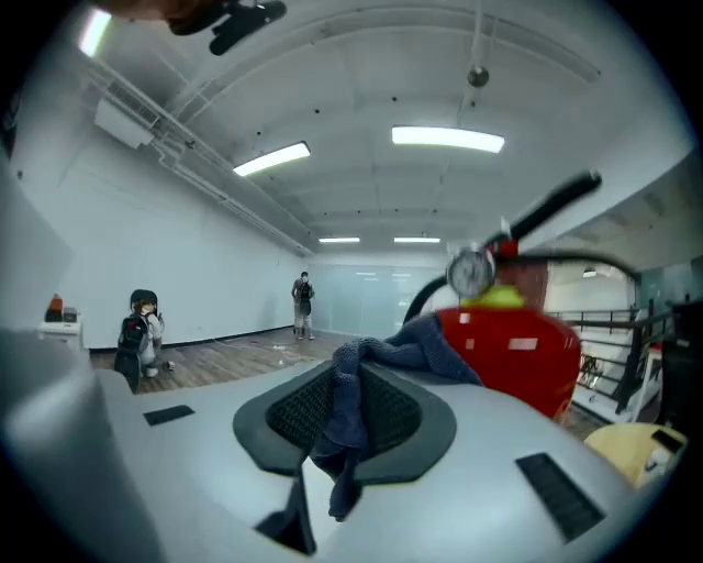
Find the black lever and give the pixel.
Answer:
(555, 206)

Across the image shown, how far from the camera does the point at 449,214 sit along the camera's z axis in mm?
3896

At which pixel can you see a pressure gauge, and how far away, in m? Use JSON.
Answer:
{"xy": [471, 269], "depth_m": 0.094}

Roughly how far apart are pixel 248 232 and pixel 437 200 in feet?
15.045

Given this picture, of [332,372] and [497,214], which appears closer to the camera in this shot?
[332,372]

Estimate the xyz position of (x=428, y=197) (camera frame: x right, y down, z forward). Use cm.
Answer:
(187.8, -192.7, 342.8)

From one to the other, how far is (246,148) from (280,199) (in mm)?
1748

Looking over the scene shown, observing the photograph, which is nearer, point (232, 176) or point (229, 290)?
point (232, 176)

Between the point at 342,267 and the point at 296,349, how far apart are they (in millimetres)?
3092

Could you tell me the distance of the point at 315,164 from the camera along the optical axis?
2804 millimetres

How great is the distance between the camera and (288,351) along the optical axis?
3.055 metres

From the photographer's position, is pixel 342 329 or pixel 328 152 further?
pixel 342 329

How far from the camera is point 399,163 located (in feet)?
8.630

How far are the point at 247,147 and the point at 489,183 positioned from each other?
465.4 cm

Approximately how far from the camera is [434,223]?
4.371 meters

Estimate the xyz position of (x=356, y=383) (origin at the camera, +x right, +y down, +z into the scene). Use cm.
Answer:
(0.5, 6.6, 9.6)

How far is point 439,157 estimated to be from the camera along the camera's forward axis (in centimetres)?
231.1

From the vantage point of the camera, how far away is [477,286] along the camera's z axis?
90 mm

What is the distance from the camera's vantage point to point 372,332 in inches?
191.21
